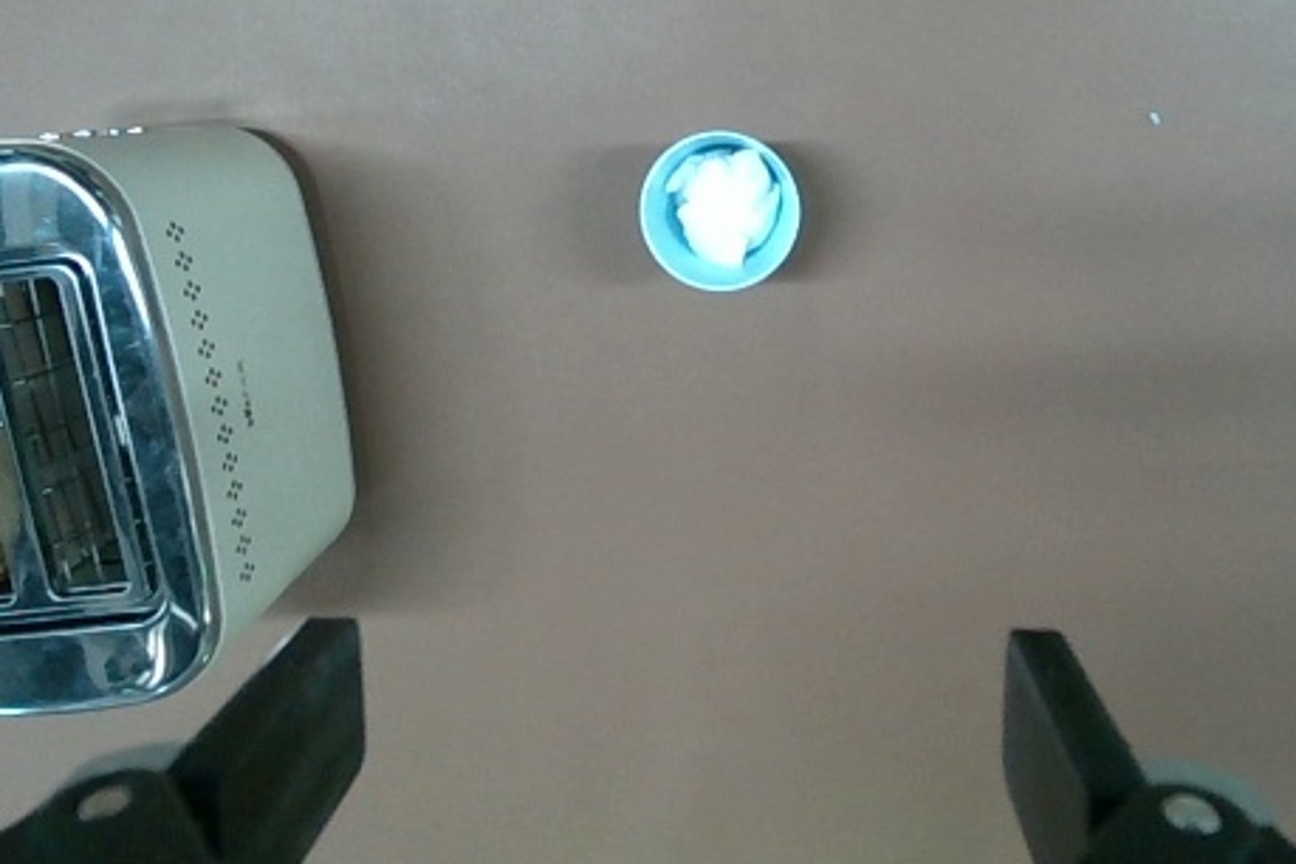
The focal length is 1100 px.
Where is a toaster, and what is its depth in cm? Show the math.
Location: (120, 283)
Edge pixels: (54, 133), (145, 699)
Size in pixels = sqrt((145 - 54)^2 + (699 - 133)^2) = 573 px
Actual size ≈ 25.3 cm
Distance from the camera = focal length * actual size / size in pixels = 1100 * 25.3 / 573 = 48.6 cm
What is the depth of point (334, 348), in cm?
61.2
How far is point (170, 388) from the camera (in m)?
0.46
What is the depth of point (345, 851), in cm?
69.0
